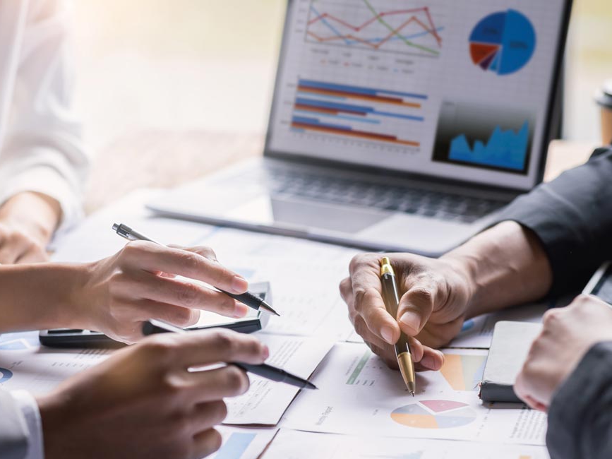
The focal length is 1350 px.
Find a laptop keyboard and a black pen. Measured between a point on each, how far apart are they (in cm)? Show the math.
Laptop keyboard: at (382, 195), depth ~ 158.5 cm
Black pen: at (245, 366), depth ~ 103.8 cm
Difference across the image ~ 22.2 cm
Depth difference = 158.5 - 103.8 = 54.7 cm
Straight-line distance = sqrt(difference across the image**2 + depth difference**2) = sqrt(22.2**2 + 54.7**2) = 59.0 cm
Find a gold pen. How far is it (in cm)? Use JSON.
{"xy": [392, 308], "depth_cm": 118.8}
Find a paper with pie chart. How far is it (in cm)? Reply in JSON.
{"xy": [403, 414], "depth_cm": 108.8}
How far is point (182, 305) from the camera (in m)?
1.170
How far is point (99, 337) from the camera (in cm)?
121.3
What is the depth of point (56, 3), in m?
1.591
